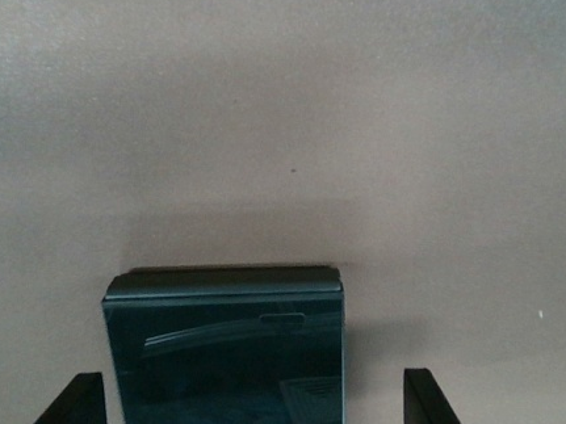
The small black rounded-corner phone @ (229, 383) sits 1.4 centimeters from the gripper's fingertips.
